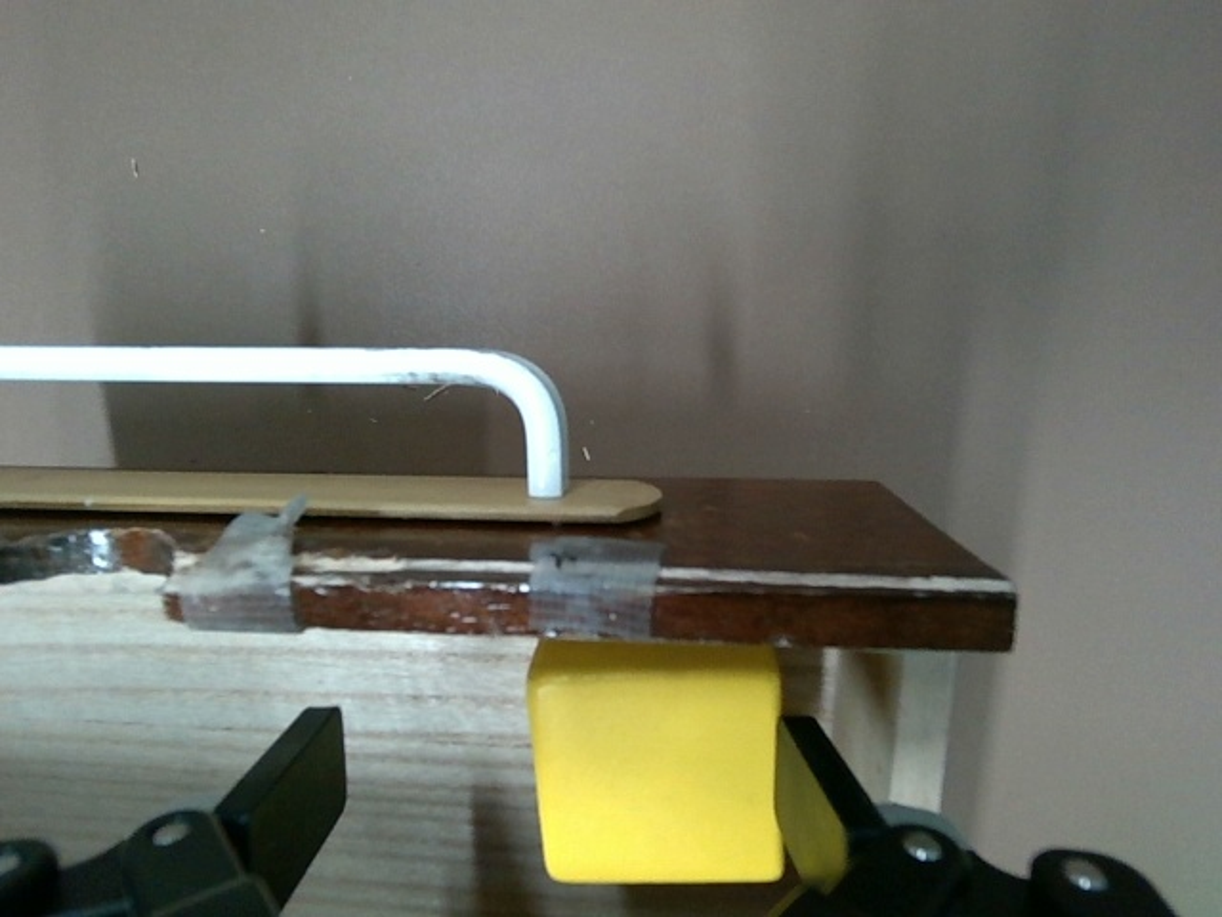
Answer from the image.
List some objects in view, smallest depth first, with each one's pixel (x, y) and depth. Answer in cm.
- yellow block: [655, 763]; 14.6 cm
- white metal handle: [527, 386]; 15.1 cm
- beige flat strip: [405, 497]; 15.2 cm

